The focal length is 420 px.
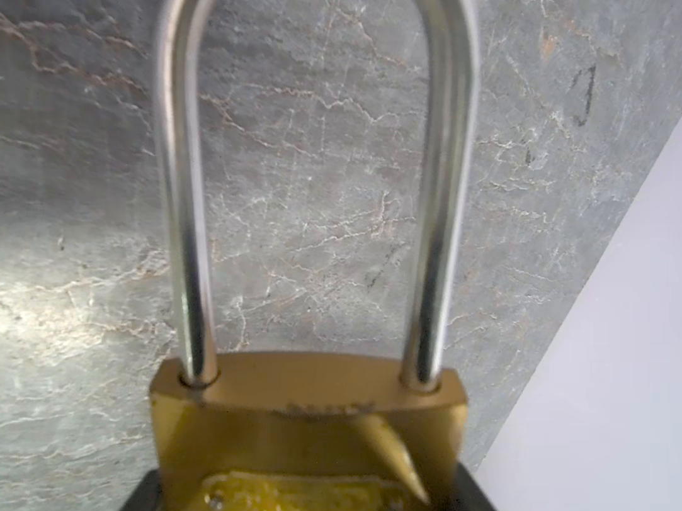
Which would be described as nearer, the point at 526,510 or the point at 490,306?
the point at 490,306

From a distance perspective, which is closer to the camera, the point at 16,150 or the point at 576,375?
the point at 16,150

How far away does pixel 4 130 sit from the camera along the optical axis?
10.1 centimetres

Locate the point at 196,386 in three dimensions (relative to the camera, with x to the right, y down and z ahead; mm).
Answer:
(-26, 22, 72)

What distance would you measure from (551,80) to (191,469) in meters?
0.29

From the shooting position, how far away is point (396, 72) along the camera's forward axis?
18.7cm

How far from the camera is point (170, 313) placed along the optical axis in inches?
6.14

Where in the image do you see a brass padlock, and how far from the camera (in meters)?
(304, 487), 0.074 meters

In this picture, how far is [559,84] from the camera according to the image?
0.936 ft

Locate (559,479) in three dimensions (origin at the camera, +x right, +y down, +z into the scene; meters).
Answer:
(0.242, 0.236, 0.511)

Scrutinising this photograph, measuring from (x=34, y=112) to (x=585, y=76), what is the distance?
32.6 cm

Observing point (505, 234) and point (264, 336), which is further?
point (505, 234)

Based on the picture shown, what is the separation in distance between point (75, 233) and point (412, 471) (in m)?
0.11

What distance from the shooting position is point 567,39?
27.0 centimetres

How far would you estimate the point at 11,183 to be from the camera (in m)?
0.11

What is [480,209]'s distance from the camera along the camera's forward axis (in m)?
0.28

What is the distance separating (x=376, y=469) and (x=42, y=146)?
0.371ft

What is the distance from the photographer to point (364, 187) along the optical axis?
0.660 feet
